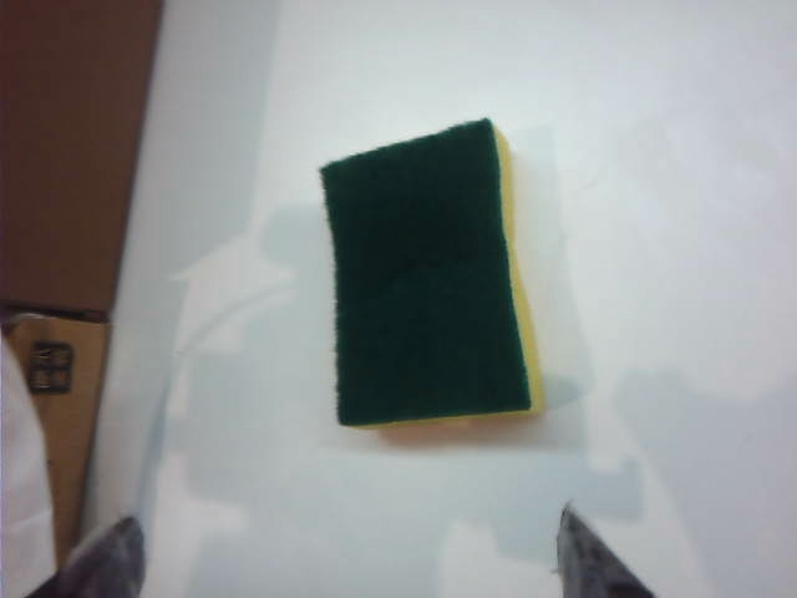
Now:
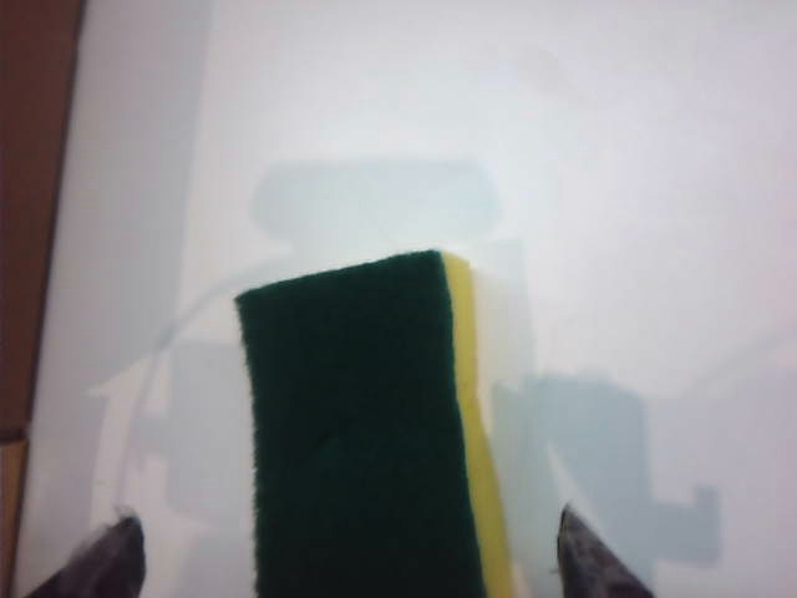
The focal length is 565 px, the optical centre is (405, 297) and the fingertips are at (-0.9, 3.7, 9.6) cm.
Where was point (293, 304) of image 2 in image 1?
[369, 170]
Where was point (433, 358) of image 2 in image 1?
[485, 201]
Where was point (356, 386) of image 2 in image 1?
[421, 231]
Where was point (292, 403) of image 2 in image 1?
[366, 247]
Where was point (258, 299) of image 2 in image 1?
[339, 169]
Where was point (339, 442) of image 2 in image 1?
[405, 276]
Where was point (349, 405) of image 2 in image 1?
[414, 246]
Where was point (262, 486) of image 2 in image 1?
[341, 313]
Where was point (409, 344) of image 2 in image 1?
[465, 193]
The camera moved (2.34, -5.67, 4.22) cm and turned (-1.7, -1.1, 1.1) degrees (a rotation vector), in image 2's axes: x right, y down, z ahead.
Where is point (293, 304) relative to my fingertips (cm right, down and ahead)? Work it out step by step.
Match in image 1: (369, 170)
Lens distortion: small
Corrected for the turn = (369, 170) rotated by (1.7, 1.1, -1.1) degrees = (377, 153)
Shift in y = 153 - 304 = -151 px
Pixels from centre = 153 - 297 = -144 px
Depth = (focal length * move down - pixels from centre * move ahead) / shift = (565 * (-5.67) - (-144) * 4.22) / (-151) = (-3203.55 - (-607.68)) / (-151) = -2595.87 / (-151) = 17.2 cm
Right of the camera = (x - centre x) * depth / focal length = (293 - 405) * 17.2 / 565 = -3.4 cm
Down from the camera = (y - centre y) * depth / focal length = (304 - 297) * 17.2 / 565 = 0.2 cm
Offset = (right, down, depth) - fingertips = (-3.4, 0.2, 17.2) - (-0.9, 3.7, 9.6) = (-2.5, -3.5, 7.6) cm
Between the fingers? no
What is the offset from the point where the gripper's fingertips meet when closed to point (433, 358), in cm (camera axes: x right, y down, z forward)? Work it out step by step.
Match in image 1: (485, 201)
Lens distortion: small
Corrected for the turn = (485, 201) rotated by (1.7, 1.1, -1.1) degrees = (495, 182)
Shift in y = 182 - 358 = -176 px
Pixels from centre = 182 - 297 = -115 px
Depth = (focal length * move down - pixels from centre * move ahead) / shift = (565 * (-5.67) - (-115) * 4.22) / (-176) = (-3203.55 - (-485.3)) / (-176) = -2718.25 / (-176) = 15.4 cm
Right of the camera = (x - centre x) * depth / focal length = (433 - 405) * 15.4 / 565 = 0.8 cm
Down from the camera = (y - centre y) * depth / focal length = (358 - 297) * 15.4 / 565 = 1.7 cm
Offset = (right, down, depth) - fingertips = (0.8, 1.7, 15.4) - (-0.9, 3.7, 9.6) = (1.7, -2.0, 5.8) cm
Between the fingers? no
